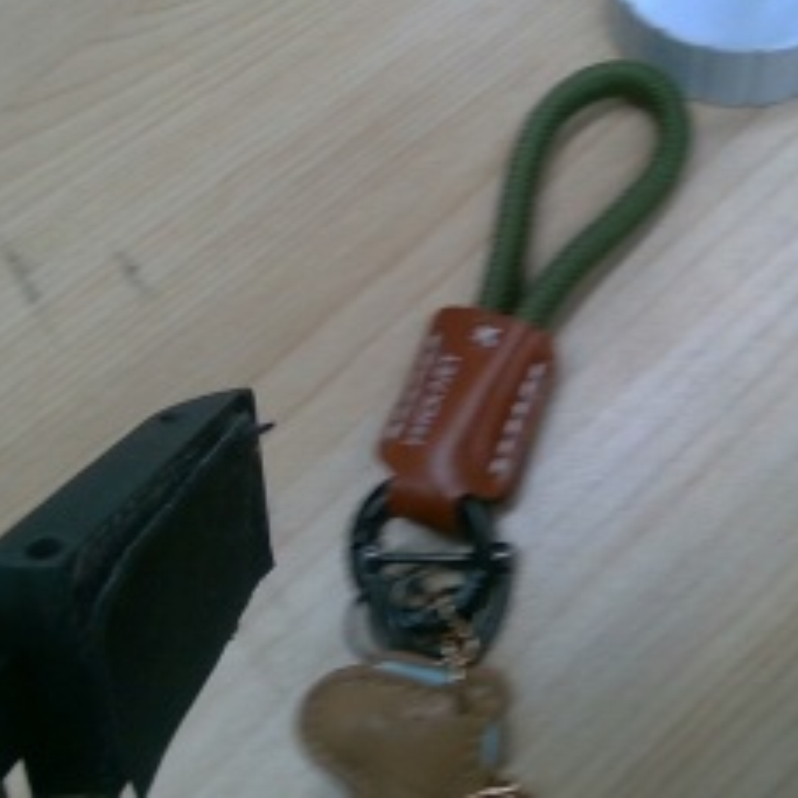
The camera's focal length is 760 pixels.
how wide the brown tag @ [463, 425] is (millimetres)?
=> Close to 25 mm.
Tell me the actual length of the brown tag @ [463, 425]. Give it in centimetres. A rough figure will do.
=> Looks like 4 cm.
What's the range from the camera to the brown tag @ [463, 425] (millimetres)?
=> Roughly 131 mm from the viewpoint.
